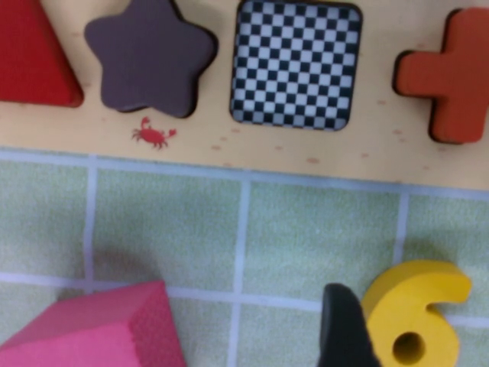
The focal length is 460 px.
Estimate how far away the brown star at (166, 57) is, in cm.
13.1
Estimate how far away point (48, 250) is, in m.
0.16
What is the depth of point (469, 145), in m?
0.14
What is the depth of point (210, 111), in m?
0.14
